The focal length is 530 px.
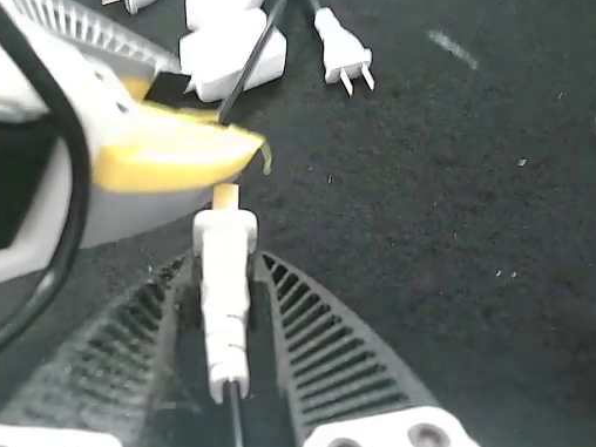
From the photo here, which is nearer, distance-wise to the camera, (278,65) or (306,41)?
(278,65)

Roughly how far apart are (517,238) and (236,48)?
15.9cm

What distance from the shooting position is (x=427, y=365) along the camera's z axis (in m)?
0.22

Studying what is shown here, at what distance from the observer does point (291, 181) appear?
0.820 feet

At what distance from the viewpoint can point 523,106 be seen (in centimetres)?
28.8

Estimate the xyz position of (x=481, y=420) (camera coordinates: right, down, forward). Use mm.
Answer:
(69, 75, 213)

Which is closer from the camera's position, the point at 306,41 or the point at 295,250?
the point at 295,250

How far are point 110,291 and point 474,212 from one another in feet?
0.55

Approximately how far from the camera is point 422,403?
85 mm

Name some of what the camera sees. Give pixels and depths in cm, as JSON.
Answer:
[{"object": "outlet blocks", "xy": [241, 51], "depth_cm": 25.3}]

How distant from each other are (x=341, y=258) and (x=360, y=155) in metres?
0.06

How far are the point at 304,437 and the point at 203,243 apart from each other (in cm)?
5.6

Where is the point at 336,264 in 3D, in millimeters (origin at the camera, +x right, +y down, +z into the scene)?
(16, 18, 234)

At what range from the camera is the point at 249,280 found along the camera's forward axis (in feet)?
0.40

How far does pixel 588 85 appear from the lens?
30.2 cm

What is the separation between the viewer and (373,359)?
94 mm

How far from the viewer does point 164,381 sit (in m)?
0.09

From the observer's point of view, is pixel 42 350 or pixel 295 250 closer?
pixel 42 350
